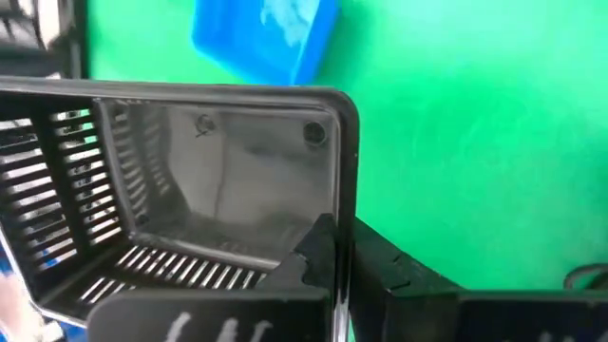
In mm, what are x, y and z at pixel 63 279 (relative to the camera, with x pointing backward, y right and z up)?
(-172, -137, -61)

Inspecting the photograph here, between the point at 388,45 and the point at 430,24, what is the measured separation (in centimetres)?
4.4

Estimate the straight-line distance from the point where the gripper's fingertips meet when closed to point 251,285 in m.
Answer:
0.089

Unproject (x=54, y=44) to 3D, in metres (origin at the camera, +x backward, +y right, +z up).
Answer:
(-0.555, -0.458, 0.235)

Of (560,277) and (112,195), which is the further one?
(560,277)

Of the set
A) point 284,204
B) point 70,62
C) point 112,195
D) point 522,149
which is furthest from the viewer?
point 70,62

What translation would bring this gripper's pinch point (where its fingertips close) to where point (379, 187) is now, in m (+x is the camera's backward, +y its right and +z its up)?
(-0.255, 0.078, 0.000)

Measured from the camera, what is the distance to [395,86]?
323mm

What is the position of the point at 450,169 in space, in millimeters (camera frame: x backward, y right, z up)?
(-317, 152, 3)

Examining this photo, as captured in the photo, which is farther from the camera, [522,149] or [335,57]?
[335,57]

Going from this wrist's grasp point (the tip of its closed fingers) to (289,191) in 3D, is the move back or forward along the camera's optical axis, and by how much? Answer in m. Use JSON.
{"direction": "forward", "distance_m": 0.060}

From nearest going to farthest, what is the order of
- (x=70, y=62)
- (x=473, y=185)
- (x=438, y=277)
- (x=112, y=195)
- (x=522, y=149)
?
(x=438, y=277)
(x=112, y=195)
(x=522, y=149)
(x=473, y=185)
(x=70, y=62)

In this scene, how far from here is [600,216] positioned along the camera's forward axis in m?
0.263

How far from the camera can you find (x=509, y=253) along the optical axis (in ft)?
1.016

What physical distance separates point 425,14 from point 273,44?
0.574ft

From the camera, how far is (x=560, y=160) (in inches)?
10.48

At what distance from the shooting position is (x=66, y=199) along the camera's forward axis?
0.177m

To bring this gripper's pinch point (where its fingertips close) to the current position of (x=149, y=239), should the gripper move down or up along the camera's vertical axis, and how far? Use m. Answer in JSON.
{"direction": "down", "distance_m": 0.026}

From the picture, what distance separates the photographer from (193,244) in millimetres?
198

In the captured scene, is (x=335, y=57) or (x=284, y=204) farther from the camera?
(x=335, y=57)

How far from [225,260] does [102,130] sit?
11.2 cm

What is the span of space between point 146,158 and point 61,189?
1.91 inches

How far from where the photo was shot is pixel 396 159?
1.128 feet

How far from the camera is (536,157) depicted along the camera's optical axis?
27.5 cm

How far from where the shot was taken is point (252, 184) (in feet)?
0.577

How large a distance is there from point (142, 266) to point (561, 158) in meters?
0.341

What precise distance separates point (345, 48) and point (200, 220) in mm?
248
